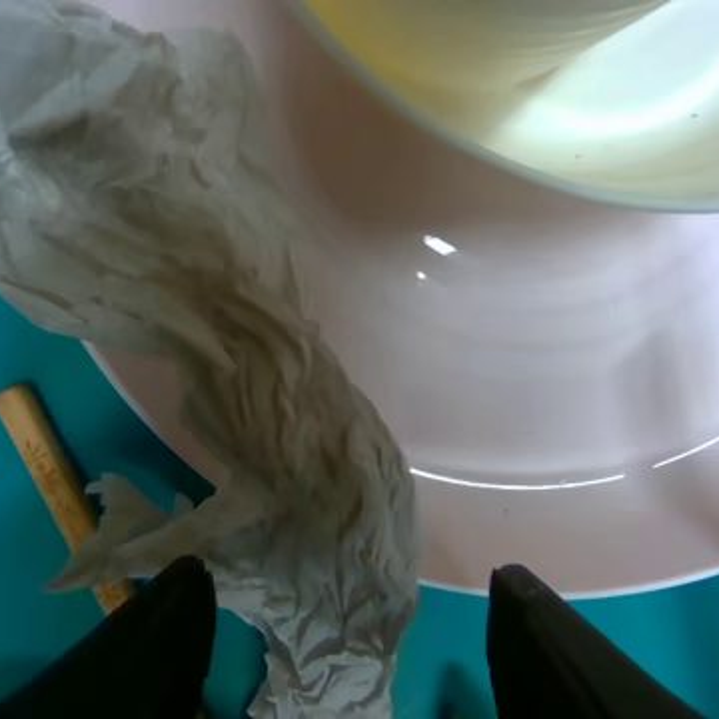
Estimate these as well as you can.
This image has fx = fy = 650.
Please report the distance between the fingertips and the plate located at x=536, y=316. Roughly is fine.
approximately 6 cm
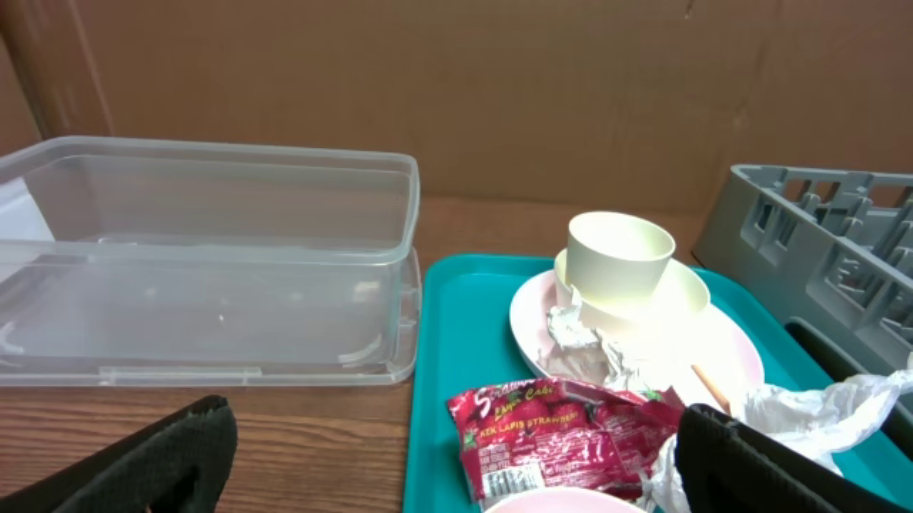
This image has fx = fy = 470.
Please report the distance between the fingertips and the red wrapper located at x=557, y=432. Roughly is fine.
approximately 19 cm
